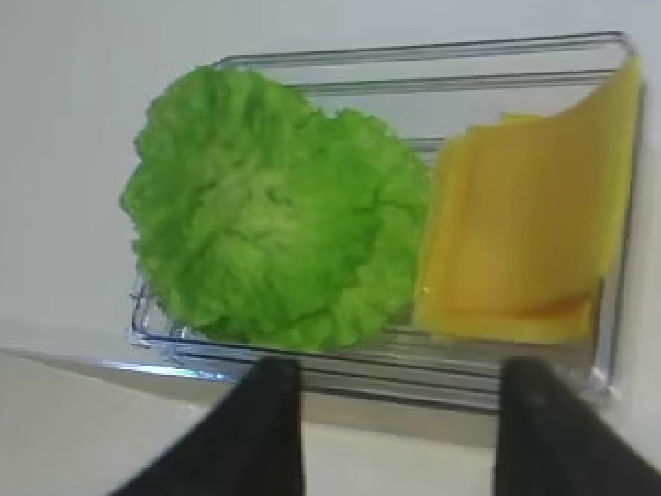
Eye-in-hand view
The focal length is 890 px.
What's the distance from my viewpoint to the cheese at (529,217) (inches)?
12.9 inches

How far does the cheese at (529,217) sit from the lettuce at (280,206) (inches)?
4.5 inches

distance from camera to the lettuce at (280,206) (inches)?
15.4 inches

Do you think pixel (43,225) or pixel (175,293) is closer to the camera?
pixel (175,293)

Pixel (61,383) and pixel (283,381): which of them is farther from the lens?
pixel (61,383)

